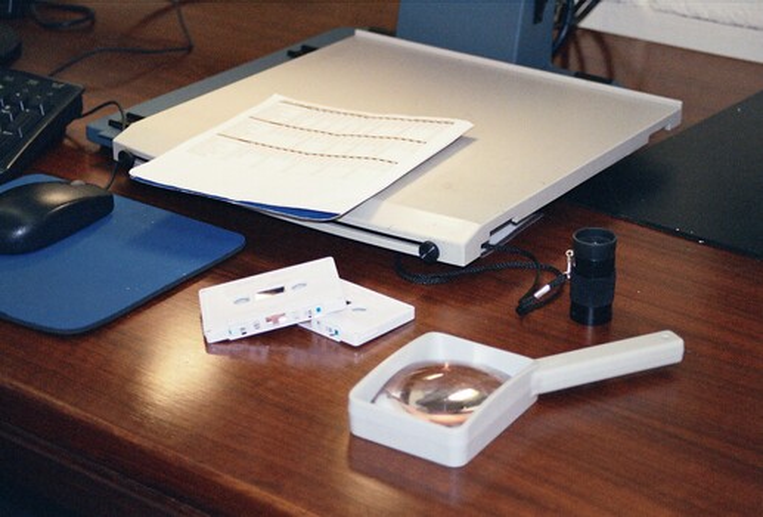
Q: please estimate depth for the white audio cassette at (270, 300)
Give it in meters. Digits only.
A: 1.22
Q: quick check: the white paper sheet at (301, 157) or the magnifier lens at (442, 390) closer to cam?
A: magnifier lens
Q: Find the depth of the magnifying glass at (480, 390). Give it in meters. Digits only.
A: 1.12
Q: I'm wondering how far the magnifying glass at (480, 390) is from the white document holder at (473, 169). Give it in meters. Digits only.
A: 0.28
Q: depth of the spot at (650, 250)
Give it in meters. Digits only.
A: 1.34
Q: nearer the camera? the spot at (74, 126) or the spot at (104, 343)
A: spot at (104, 343)
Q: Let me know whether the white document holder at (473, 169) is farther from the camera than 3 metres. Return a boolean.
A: False
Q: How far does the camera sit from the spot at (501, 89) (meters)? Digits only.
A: 1.52
